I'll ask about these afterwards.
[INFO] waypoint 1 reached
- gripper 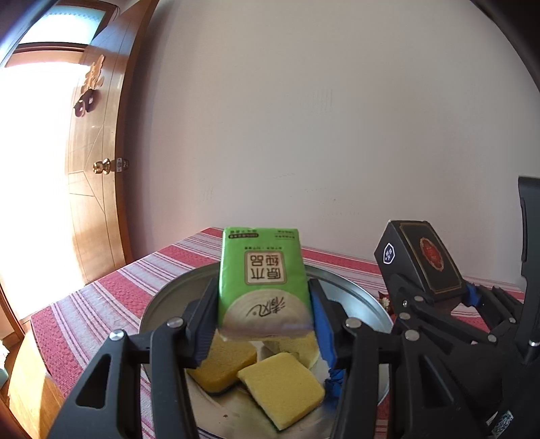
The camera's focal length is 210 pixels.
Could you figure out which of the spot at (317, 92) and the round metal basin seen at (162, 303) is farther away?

the spot at (317, 92)

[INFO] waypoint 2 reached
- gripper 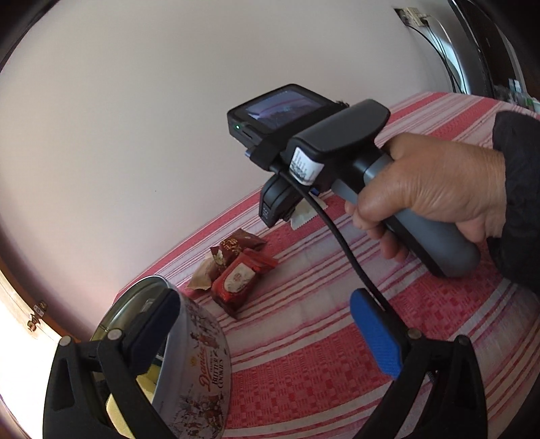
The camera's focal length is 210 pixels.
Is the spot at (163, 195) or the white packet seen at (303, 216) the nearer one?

the white packet seen at (303, 216)

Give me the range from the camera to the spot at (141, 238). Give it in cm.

48.1 cm

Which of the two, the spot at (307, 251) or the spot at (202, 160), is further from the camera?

the spot at (202, 160)

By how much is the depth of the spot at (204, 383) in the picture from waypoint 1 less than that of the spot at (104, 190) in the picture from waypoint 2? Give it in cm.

26.1 cm

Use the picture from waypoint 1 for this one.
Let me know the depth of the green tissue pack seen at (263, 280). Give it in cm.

10.3 cm

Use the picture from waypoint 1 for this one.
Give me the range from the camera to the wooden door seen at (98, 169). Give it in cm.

58.4 cm

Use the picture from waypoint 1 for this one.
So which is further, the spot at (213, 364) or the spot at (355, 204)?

the spot at (355, 204)

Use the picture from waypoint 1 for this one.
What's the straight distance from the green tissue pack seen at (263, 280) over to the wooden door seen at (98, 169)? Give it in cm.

84.2 cm

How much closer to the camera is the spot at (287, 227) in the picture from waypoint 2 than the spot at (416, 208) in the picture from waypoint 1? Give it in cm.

15.2 cm

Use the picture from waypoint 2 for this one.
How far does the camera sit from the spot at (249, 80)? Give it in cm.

36.0 cm

